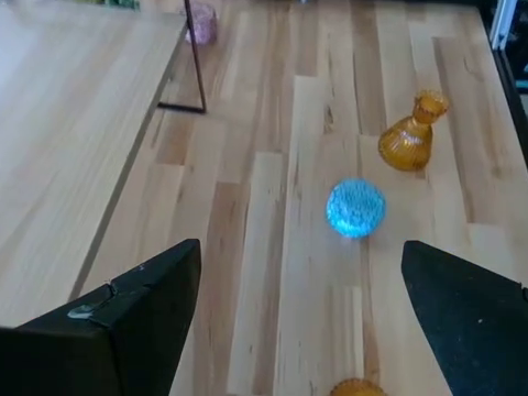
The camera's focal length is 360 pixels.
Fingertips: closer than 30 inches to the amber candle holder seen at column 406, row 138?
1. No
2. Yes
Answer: 2. Yes
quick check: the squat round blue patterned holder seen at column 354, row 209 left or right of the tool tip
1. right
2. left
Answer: 1. right
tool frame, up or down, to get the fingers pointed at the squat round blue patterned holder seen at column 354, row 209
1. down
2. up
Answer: 1. down
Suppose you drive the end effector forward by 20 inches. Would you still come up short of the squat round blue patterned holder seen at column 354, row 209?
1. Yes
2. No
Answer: 2. No
